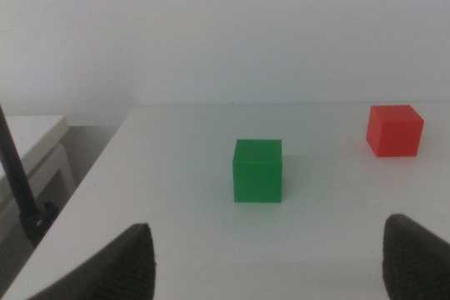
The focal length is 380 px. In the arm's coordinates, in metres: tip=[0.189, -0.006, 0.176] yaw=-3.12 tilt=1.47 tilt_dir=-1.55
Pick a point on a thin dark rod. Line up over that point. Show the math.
Thin dark rod: at (11, 158)
Spot straight below the gripper: below the image
Error right in the image ~ -0.252 m
Error up in the image ~ 0.241 m
Image right, in the arm's axes = (cos(yaw), sin(yaw)) = (cos(-3.12), sin(-3.12)) = (-1.000, -0.022)
Image up, in the arm's axes = (-sin(yaw), cos(yaw)) = (0.022, -1.000)
Move = error right * image right + error up * image up = -0.252 * (-1.000, -0.022) + 0.241 * (0.022, -1.000) = (0.257, -0.235) m
Target = tip + move = (0.189, -0.006) + (0.257, -0.235) = (0.446, -0.241) m
Length of the move = sqrt(0.257**2 + (-0.235)**2) = 0.348 m
Already lined up (within 0.02 m)? 0.348 >= 0.02, so no
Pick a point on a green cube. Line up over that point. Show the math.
Green cube: at (259, 170)
Spot straight below the gripper: below the image
Error right in the image ~ -0.006 m
Error up in the image ~ 0.241 m
Image right, in the arm's axes = (cos(yaw), sin(yaw)) = (cos(-3.12), sin(-3.12)) = (-1.000, -0.022)
Image up, in the arm's axes = (-sin(yaw), cos(yaw)) = (0.022, -1.000)
Move = error right * image right + error up * image up = -0.006 * (-1.000, -0.022) + 0.241 * (0.022, -1.000) = (0.011, -0.241) m
Target = tip + move = (0.189, -0.006) + (0.011, -0.241) = (0.200, -0.247) m
Length of the move = sqrt(0.011**2 + (-0.241)**2) = 0.241 m
Already lined up (within 0.02 m)? 0.241 >= 0.02, so no
